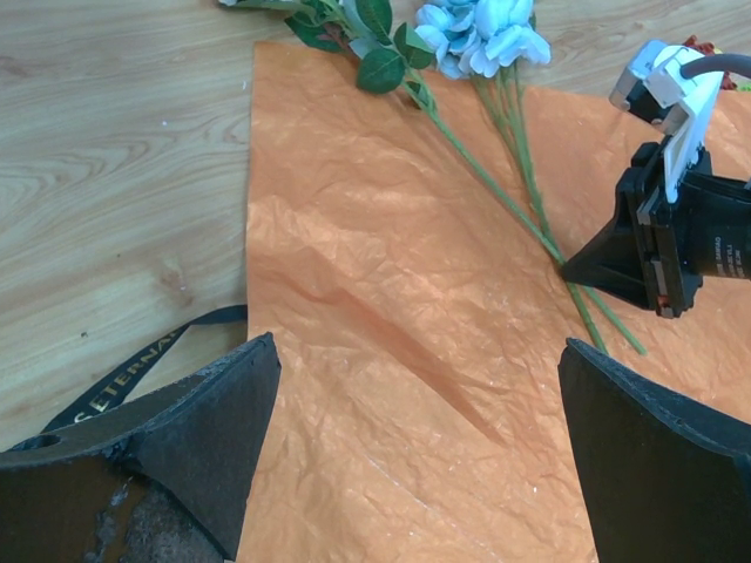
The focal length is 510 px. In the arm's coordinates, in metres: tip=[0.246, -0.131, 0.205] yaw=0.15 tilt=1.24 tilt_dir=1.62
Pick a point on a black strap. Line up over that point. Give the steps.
Black strap: at (105, 395)
Going straight down, the gripper lands at: (338, 407)
Error right in the picture ≈ -0.131 m
Error up in the picture ≈ 0.002 m
Picture right, in the arm's axes = (cos(yaw), sin(yaw)) = (cos(0.15), sin(0.15)) = (0.989, 0.149)
Picture up, in the arm's axes = (-sin(yaw), cos(yaw)) = (-0.149, 0.989)
Move = error right × picture right + error up × picture up = -0.131 × (0.989, 0.149) + 0.002 × (-0.149, 0.989) = (-0.130, -0.018) m
New position = tip + move = (0.246, -0.131) + (-0.130, -0.018) = (0.116, -0.149) m
Distance to move = √((-0.130)² + (-0.018)²) = 0.131 m
Lined up before the move (within 0.02 m)? 0.131 ≥ 0.02, so no
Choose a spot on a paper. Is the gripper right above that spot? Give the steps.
Paper: at (408, 298)
Going straight down, the gripper lands at: (338, 407)
Error right in the picture ≈ 0.047 m
Error up in the picture ≈ 0.080 m
Picture right, in the arm's axes = (cos(yaw), sin(yaw)) = (cos(0.15), sin(0.15)) = (0.989, 0.149)
Picture up, in the arm's axes = (-sin(yaw), cos(yaw)) = (-0.149, 0.989)
Move = error right × picture right + error up × picture up = 0.047 × (0.989, 0.149) + 0.080 × (-0.149, 0.989) = (0.035, 0.086) m
New position = tip + move = (0.246, -0.131) + (0.035, 0.086) = (0.281, -0.045) m
Distance to move = √(0.035² + 0.086²) = 0.093 m
Lined up (within 0.02 m)? 0.093 ≥ 0.02, so no
